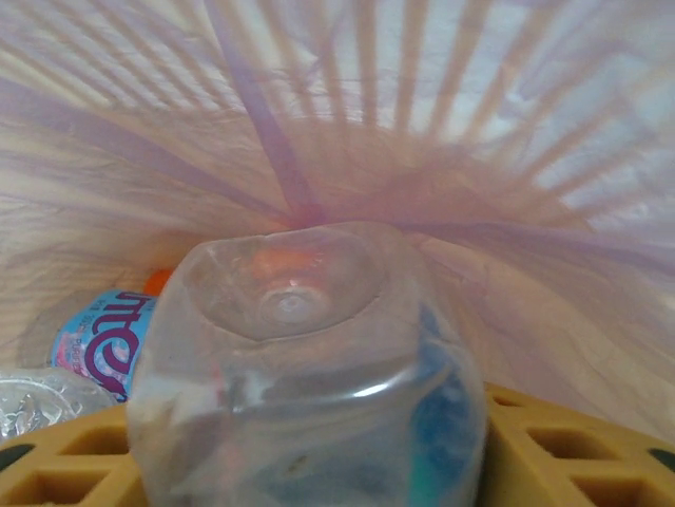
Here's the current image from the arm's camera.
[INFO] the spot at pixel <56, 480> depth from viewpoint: 2.4 inches
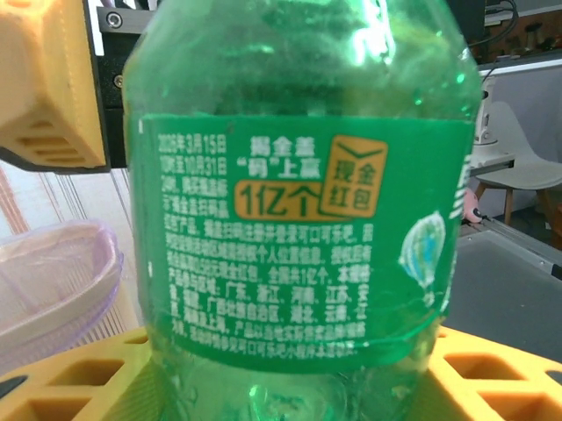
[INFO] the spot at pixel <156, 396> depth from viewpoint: 2.8 inches
